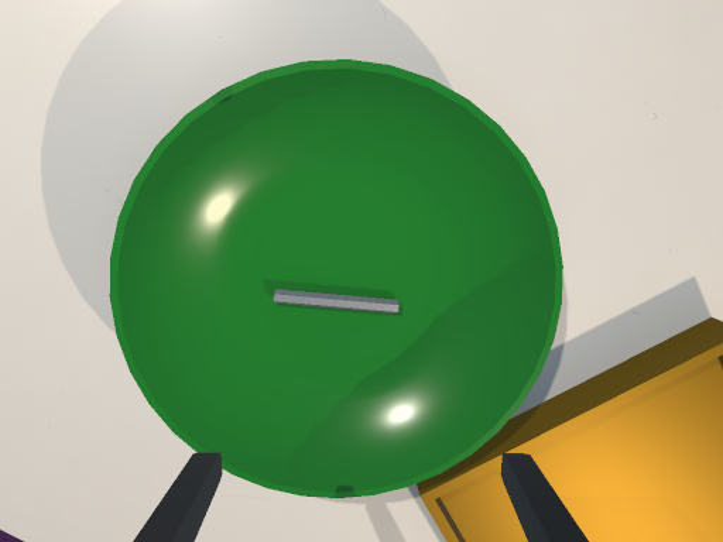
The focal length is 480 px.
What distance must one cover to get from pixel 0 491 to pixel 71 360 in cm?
7.9

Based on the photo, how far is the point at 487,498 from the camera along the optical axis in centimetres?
24.6

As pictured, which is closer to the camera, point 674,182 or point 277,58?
point 277,58

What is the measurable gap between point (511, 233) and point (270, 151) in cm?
10.5

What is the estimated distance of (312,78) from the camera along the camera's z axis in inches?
6.75

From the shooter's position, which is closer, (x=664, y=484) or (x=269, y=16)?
(x=269, y=16)

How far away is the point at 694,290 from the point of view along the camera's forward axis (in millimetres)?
231

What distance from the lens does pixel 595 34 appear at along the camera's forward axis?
0.20 metres

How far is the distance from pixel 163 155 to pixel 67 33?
75 mm

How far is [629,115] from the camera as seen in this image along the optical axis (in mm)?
212

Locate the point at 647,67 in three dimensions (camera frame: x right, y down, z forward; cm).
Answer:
(12.4, -8.9, 20.8)

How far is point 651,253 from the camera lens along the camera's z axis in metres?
0.23

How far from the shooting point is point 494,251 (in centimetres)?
20.6

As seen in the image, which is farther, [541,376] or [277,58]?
[541,376]

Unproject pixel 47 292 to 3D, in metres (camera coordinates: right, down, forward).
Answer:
(-0.141, 0.010, 0.214)

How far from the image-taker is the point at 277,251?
0.695 feet

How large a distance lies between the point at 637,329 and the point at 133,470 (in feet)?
0.84
